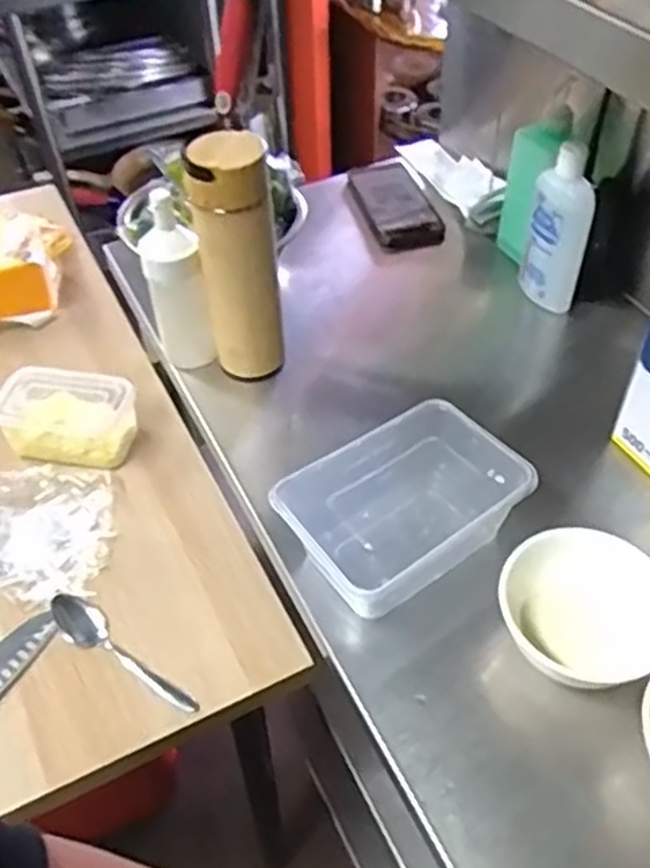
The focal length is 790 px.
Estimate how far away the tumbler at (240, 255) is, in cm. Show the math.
Edges: (221, 131), (252, 381)
Real size across the view ≈ 22.5 cm
Apparent size = √((252 − 221)² + (381 − 131)²) = 252 px
Depth = focal length × real size ÷ apparent size = 790 × 22.5 ÷ 252 = 70.5 cm
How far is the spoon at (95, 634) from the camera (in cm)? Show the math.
Edges: (62, 593), (186, 712)
Real size across the view ≈ 16.1 cm
Apparent size = √((186 − 62)² + (712 − 593)²) = 172 px
Depth = focal length × real size ÷ apparent size = 790 × 16.1 ÷ 172 = 73.9 cm
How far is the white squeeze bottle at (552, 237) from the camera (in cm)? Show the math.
Edges: (575, 141), (543, 309)
Real size across the view ≈ 17.0 cm
Apparent size = √((575 − 543)² + (309 − 141)²) = 171 px
Depth = focal length × real size ÷ apparent size = 790 × 17.0 ÷ 171 = 78.5 cm
